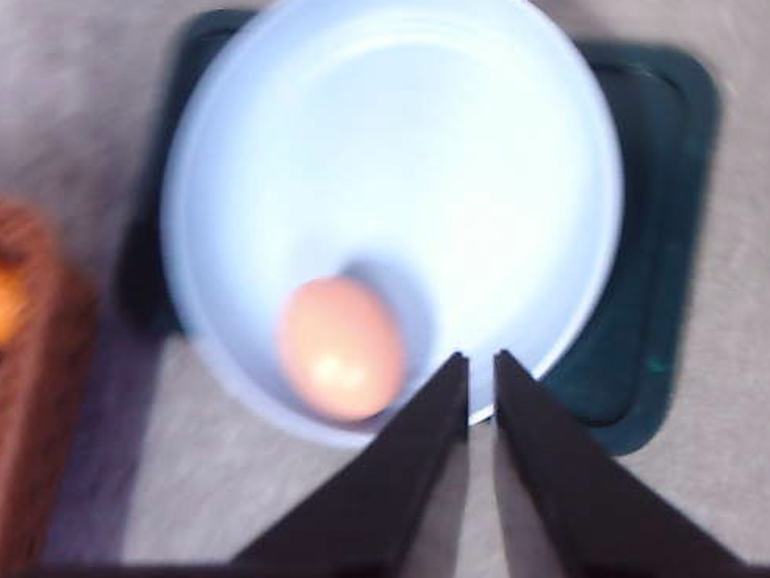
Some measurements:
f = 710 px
Grasp planning: width of the egg at (341, 348)? Answer in centimetres.
=> about 4.7 centimetres
Tell me how far it is between the basket at (35, 387) and the egg at (341, 348). Answer in centimetres.
=> about 13.4 centimetres
How far back from the lens is the basket? Answer in centimetres.
=> about 29.2 centimetres
